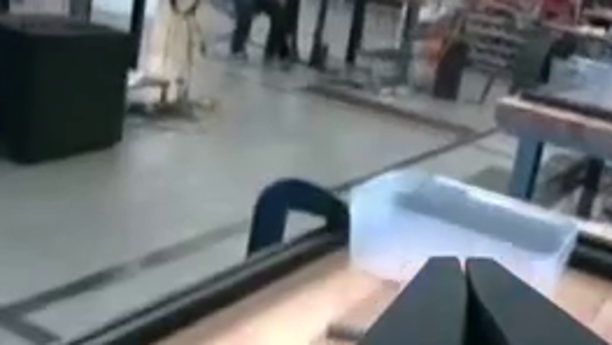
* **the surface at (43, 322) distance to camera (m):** 2.19
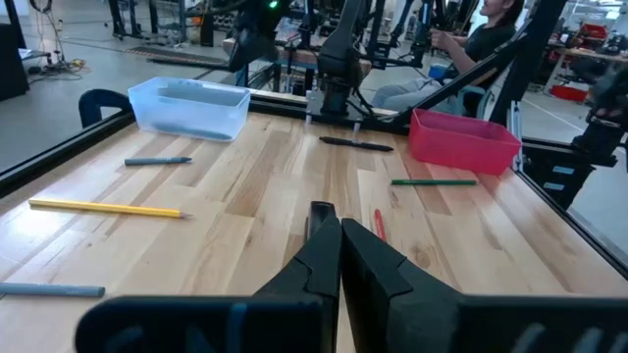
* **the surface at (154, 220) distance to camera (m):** 0.36
